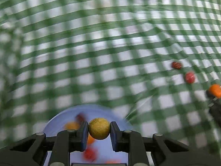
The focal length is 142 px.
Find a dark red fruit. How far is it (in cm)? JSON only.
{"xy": [176, 65], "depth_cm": 35.8}
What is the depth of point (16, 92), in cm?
34.1
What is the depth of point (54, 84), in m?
0.35
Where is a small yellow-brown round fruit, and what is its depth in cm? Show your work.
Pixel: (99, 128)
Endpoints: (99, 117), (99, 140)
Apparent size = 140 - 117 = 23 px
Physical size ~ 2.1 cm
Distance = focal length * physical size / apparent size = 142 * 2.1 / 23 = 13.0 cm
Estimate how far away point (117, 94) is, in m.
0.33
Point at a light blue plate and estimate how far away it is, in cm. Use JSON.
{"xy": [58, 121], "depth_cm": 28.3}
